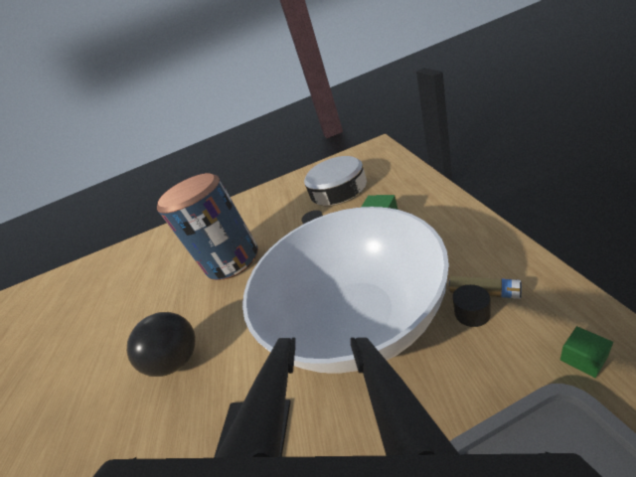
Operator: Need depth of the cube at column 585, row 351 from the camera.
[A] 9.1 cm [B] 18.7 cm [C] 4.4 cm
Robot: B
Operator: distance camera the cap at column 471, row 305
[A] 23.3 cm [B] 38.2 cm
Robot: A
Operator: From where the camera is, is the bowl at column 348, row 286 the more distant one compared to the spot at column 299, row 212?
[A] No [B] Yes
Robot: A
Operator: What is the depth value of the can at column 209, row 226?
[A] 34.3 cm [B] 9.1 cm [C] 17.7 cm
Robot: A
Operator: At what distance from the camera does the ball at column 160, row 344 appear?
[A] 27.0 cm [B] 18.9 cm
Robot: A
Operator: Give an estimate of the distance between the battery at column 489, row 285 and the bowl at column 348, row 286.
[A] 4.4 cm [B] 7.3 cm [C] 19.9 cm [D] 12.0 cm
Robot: D
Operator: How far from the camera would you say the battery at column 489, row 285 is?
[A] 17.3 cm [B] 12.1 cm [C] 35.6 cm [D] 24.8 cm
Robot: D
